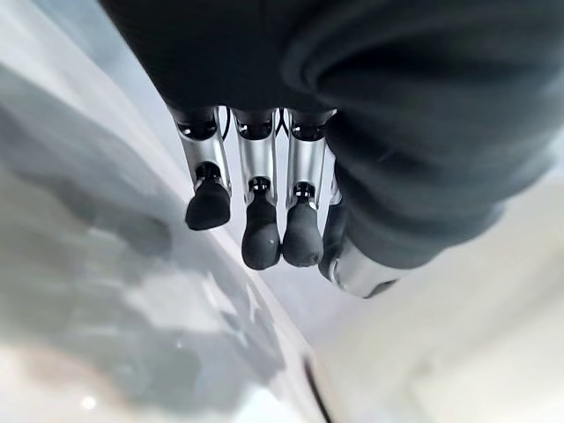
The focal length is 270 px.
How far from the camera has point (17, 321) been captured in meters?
0.045

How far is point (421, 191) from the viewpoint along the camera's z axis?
6.0 cm

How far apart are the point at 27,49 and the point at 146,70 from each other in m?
0.109

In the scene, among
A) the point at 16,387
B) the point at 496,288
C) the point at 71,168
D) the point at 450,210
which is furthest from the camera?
the point at 496,288

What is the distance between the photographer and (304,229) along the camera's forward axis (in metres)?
0.123

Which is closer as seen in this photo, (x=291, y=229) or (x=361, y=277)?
(x=361, y=277)

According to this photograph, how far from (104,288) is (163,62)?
0.177ft

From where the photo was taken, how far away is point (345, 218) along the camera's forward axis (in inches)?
4.06

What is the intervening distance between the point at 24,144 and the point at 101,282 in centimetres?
4.5

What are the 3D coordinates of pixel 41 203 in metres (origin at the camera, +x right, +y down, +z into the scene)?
(-0.059, -0.006, 0.066)

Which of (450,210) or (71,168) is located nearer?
(450,210)

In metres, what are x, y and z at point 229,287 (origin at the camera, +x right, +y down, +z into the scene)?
(-0.031, 0.032, 0.147)

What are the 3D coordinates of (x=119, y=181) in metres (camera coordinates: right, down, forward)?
(-0.066, -0.019, 0.109)

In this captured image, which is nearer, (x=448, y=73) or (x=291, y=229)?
(x=448, y=73)

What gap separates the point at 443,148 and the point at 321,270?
0.249ft

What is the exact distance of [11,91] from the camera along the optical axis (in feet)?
0.267

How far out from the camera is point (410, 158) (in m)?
0.057

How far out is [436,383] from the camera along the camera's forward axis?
0.571 ft

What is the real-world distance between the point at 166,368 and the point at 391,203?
6.9 centimetres

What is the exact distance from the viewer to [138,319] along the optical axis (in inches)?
2.74

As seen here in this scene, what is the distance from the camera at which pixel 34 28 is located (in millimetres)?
141

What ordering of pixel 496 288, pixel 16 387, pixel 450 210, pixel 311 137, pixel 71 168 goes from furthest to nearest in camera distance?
1. pixel 496 288
2. pixel 311 137
3. pixel 71 168
4. pixel 450 210
5. pixel 16 387

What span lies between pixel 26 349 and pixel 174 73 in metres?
0.060
